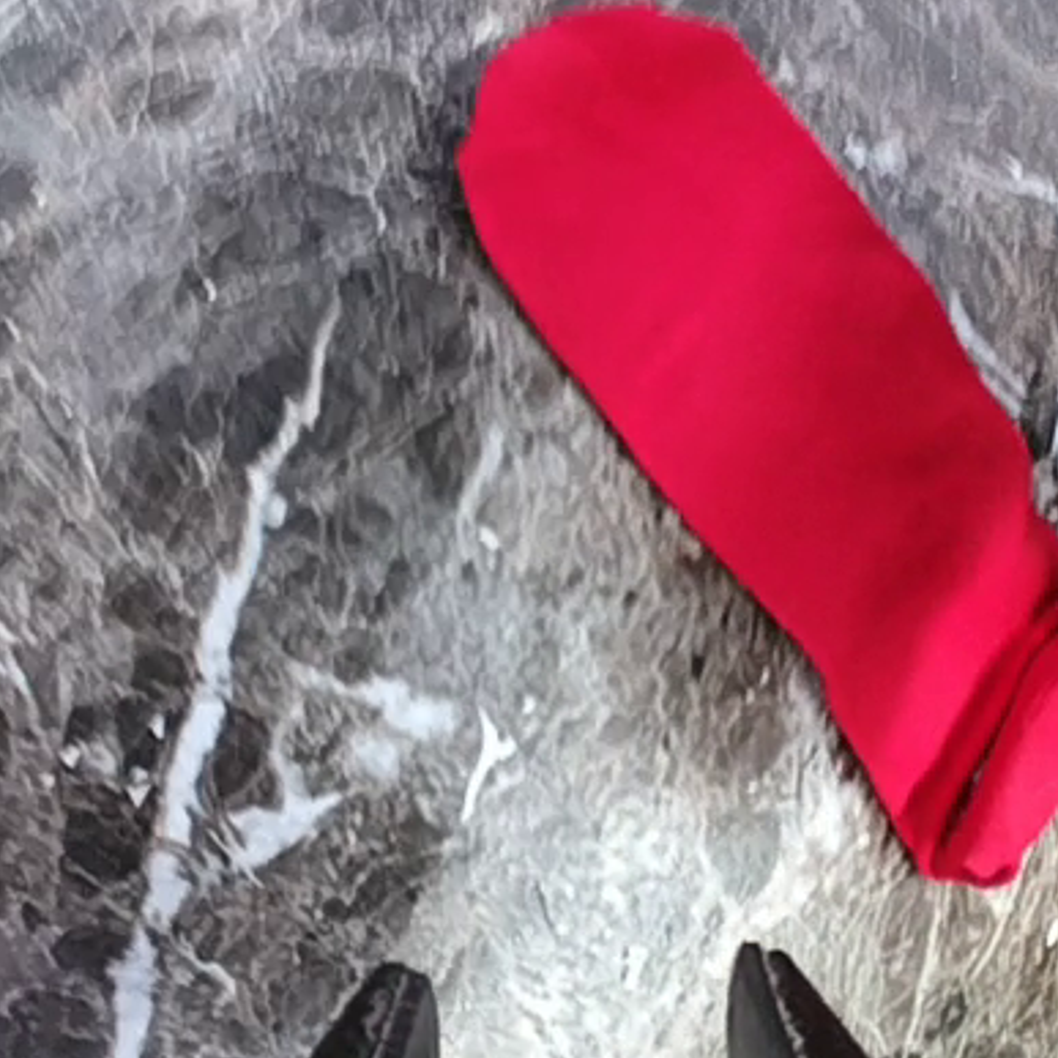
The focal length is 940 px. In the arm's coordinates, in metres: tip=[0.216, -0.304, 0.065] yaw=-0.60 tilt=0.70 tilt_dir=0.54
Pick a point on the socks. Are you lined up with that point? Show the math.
Socks: at (775, 386)
Where the gripper would land if lowered vertically: (461, 888)
Offset right in the picture ~ 0.059 m
Offset up in the picture ~ 0.089 m
Picture right, in the arm's axes = (cos(yaw), sin(yaw)) = (cos(-0.60), sin(-0.60)) = (0.825, -0.565)
Picture up, in the arm's axes = (-sin(yaw), cos(yaw)) = (0.565, 0.825)
Move = offset right * picture right + offset up * picture up = 0.059 * (0.825, -0.565) + 0.089 * (0.565, 0.825) = (0.099, 0.040) m
Target = tip + move = (0.216, -0.304) + (0.099, 0.040) = (0.315, -0.264) m
Length of the move = sqrt(0.099**2 + 0.040**2) = 0.107 m
Lined up (within 0.02 m)? 0.107 >= 0.02, so no
